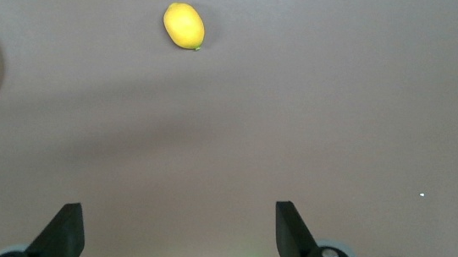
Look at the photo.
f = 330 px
- So how far away from us is the small bright yellow dimpled lemon in this picture? [cm] No need to be exact. Tell me briefly.
- 56 cm or so.
